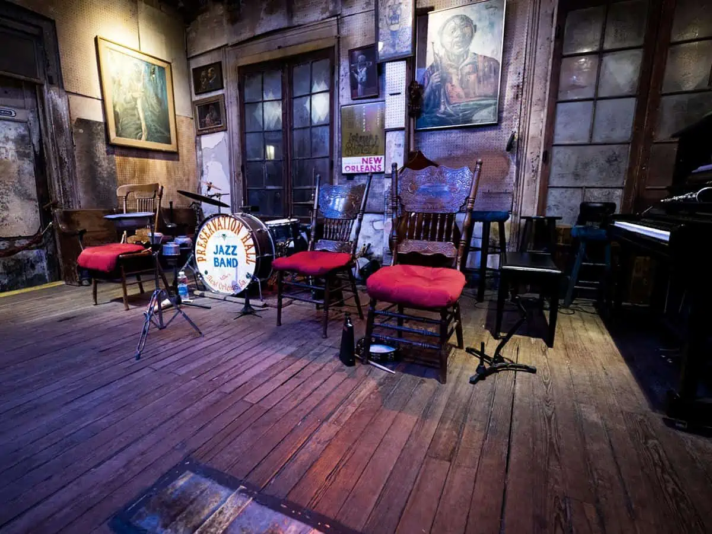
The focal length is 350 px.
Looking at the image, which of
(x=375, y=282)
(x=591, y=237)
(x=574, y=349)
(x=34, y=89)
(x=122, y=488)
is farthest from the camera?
(x=34, y=89)

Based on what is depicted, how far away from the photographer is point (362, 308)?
368 centimetres

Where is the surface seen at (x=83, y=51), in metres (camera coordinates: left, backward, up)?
(3.72, -4.73, 2.95)

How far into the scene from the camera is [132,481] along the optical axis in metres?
1.39

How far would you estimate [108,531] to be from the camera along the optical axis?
1.17 m

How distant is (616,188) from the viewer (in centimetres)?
389

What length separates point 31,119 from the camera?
446 centimetres

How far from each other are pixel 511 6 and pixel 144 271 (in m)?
4.98

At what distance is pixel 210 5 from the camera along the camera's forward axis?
5656 mm

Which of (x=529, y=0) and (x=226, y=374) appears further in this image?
(x=529, y=0)

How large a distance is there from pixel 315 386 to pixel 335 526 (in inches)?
37.0

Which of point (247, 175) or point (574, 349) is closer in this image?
point (574, 349)

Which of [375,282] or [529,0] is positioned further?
[529,0]

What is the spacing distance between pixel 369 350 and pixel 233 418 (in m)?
0.98

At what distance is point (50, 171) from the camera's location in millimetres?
4637

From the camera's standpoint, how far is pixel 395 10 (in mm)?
4266

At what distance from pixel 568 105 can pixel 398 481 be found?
4398 millimetres

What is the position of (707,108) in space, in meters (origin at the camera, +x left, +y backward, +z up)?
(-3.48, -3.42, 1.56)

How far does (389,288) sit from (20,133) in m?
5.33

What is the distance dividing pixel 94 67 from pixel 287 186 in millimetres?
3057

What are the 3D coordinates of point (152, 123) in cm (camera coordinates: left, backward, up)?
(329, -559, 232)

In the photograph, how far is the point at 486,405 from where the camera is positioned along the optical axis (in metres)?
1.91

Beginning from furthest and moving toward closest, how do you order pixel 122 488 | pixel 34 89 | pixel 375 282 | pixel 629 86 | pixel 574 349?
pixel 34 89 > pixel 629 86 > pixel 574 349 > pixel 375 282 > pixel 122 488
